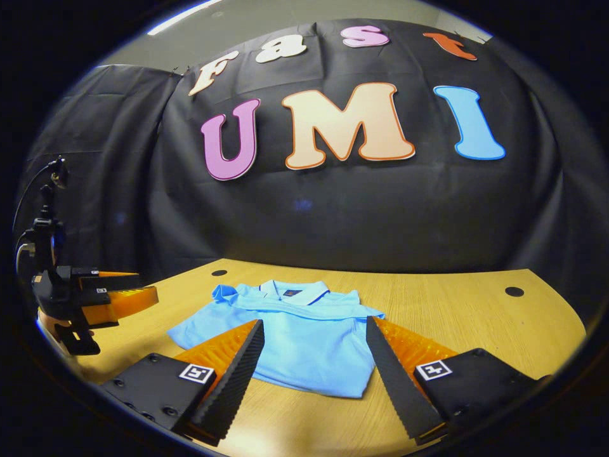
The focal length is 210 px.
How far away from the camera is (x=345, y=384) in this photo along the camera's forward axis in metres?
0.174

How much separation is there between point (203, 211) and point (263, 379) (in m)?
0.718

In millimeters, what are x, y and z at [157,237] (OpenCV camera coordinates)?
(-739, 44, 811)

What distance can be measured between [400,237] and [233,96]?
2.710 ft

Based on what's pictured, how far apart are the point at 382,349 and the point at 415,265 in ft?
1.620

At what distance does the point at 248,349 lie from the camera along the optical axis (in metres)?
0.100

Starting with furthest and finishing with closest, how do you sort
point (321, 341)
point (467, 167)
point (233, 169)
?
point (233, 169) → point (467, 167) → point (321, 341)

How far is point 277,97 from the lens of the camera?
54.6 centimetres

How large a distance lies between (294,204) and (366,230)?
232mm

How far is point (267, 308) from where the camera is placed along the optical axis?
38.1 cm

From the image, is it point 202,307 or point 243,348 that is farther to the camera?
point 202,307

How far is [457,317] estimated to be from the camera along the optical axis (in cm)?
25.9

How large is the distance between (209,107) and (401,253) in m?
0.951

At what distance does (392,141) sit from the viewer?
0.467 m

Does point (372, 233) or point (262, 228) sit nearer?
point (372, 233)

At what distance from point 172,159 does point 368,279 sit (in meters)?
0.976

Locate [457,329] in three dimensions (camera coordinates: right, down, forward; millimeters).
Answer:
(256, 193, 224)

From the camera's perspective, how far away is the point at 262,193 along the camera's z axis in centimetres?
63.6

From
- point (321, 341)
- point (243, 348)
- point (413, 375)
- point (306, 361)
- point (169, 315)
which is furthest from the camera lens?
point (169, 315)

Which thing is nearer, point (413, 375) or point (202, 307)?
point (413, 375)

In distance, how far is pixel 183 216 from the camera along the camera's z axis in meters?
0.778

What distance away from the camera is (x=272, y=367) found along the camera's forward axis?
219mm

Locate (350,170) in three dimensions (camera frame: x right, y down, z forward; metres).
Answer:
(0.125, -0.183, 0.527)
